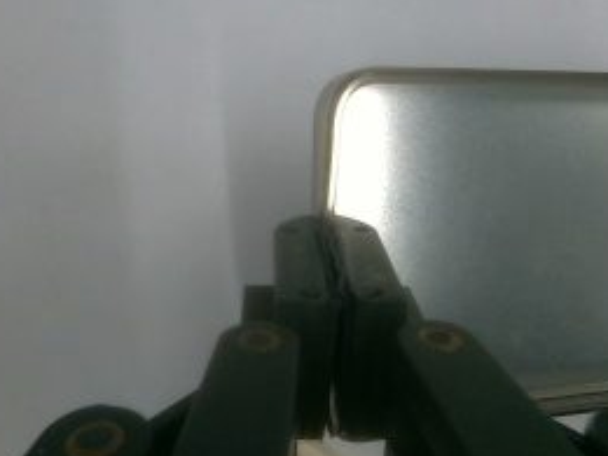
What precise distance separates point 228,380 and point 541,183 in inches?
2.91

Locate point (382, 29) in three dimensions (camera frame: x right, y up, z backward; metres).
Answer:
(0.023, 0.060, -0.155)

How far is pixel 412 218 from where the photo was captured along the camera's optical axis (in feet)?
0.323

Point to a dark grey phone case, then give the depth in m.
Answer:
[532, 235], 0.106 m

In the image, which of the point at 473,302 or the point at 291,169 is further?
the point at 291,169

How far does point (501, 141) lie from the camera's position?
9.8 centimetres

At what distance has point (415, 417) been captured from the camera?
0.219 feet

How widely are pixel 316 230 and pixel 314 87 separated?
6.8 cm

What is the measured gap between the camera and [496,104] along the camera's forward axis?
95 millimetres

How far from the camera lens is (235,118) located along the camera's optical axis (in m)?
0.143

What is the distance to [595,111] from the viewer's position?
0.329ft

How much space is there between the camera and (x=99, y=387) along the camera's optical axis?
13.2cm

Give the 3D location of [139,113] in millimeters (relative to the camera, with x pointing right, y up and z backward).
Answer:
(-45, 31, -136)

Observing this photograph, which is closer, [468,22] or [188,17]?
[188,17]

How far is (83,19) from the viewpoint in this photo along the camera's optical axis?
0.438ft

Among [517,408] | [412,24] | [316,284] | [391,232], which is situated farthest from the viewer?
[412,24]

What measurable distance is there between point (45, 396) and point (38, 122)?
0.236 feet

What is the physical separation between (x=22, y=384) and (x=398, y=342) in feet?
0.348
